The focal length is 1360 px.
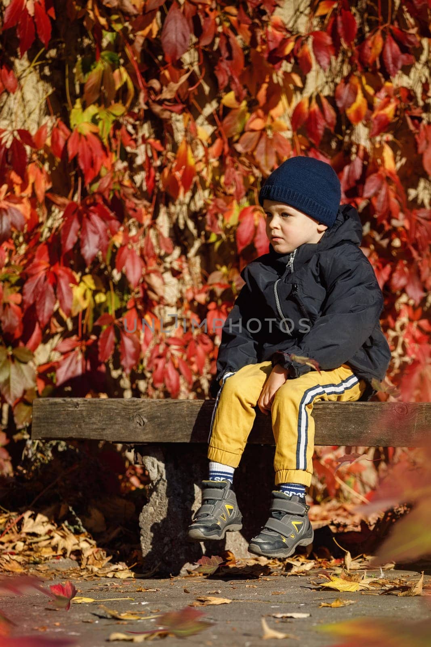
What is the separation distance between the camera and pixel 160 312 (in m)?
7.40

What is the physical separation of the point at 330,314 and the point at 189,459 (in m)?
0.97

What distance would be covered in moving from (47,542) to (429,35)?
346cm

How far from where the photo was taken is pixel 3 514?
6.03 meters

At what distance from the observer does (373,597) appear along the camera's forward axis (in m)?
3.41

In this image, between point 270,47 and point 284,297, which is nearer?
point 284,297

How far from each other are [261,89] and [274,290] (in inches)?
92.5

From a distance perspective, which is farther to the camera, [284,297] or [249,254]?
[249,254]

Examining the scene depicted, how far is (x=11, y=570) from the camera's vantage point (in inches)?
200

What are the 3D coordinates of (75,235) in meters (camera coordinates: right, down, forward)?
(-0.66, -0.42, 6.41)

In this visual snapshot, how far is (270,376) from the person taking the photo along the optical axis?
177 inches

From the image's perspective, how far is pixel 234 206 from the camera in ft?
23.6

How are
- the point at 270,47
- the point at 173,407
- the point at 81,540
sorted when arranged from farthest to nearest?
the point at 270,47, the point at 81,540, the point at 173,407

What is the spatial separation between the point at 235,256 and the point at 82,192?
0.91 metres

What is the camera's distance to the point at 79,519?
5895 mm

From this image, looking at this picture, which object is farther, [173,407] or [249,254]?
[249,254]

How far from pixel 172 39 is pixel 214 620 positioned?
399cm

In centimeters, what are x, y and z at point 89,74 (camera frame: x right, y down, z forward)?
(-62, -123, 672)

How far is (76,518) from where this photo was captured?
5.89m

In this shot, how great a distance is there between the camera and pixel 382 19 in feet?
24.8

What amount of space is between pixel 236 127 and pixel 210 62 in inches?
20.2

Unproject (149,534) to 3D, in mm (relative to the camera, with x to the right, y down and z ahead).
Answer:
(-249, 798, 5145)

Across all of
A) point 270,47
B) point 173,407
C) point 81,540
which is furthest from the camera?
point 270,47
